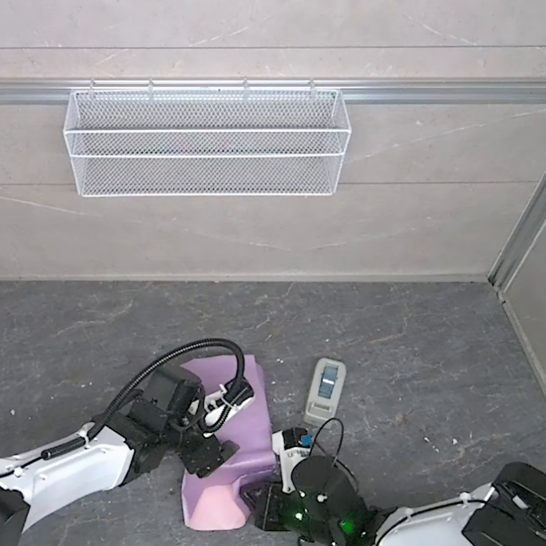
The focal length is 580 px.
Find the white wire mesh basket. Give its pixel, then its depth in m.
(298, 148), 0.901 m
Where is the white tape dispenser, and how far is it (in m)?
(325, 392), 1.009 m
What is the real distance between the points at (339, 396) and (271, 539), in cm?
27.6
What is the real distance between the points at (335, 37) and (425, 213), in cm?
41.1
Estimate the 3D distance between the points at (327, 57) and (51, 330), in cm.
69.2
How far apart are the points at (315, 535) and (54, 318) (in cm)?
66.6
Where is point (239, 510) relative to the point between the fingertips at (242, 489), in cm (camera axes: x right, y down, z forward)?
-0.6, 2.9, -1.0
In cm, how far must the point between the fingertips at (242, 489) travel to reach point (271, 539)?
8.5
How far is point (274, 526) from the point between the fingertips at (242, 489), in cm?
10.6
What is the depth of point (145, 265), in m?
1.236
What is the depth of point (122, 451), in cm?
62.6
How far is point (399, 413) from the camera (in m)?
1.027
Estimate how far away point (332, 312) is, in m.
1.175
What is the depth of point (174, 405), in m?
0.722
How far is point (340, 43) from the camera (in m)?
0.886
